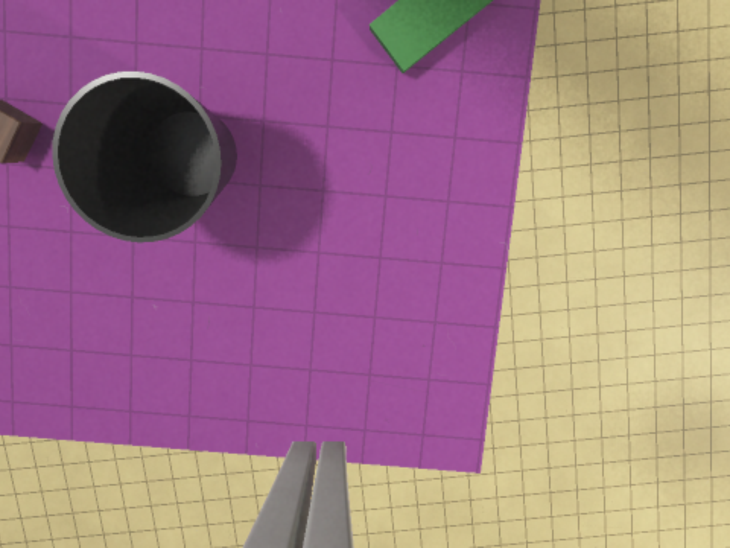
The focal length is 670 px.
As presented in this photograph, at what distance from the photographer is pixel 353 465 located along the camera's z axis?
526 millimetres

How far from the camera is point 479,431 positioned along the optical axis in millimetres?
519

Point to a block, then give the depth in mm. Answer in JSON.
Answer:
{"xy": [420, 26], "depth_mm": 442}

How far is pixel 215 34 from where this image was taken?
0.46 m

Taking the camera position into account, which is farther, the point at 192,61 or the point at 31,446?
the point at 31,446

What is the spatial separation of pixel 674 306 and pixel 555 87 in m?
0.18

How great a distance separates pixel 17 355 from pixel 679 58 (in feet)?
1.72

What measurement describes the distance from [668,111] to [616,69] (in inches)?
1.88

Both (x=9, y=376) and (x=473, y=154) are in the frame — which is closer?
(x=473, y=154)

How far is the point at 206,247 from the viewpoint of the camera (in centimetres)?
49.3

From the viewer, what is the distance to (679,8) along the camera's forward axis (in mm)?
458

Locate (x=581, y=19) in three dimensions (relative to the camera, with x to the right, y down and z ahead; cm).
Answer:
(14.8, -17.4, 46.0)

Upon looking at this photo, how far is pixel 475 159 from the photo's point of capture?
479mm

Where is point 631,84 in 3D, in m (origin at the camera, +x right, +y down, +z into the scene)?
(0.186, -0.132, 0.468)

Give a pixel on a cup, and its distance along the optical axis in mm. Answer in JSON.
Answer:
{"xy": [140, 156], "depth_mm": 463}

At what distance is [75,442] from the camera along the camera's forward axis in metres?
0.53

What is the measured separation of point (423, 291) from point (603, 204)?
0.14 metres

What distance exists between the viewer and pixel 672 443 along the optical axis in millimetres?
520
